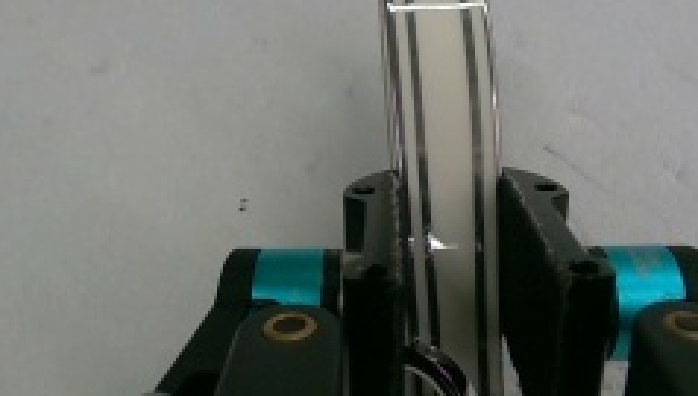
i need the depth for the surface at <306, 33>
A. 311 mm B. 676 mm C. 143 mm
C
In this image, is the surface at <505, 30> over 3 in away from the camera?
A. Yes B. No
A
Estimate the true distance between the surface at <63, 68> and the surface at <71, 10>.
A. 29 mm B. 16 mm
B
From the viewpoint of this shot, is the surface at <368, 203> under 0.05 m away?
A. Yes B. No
B
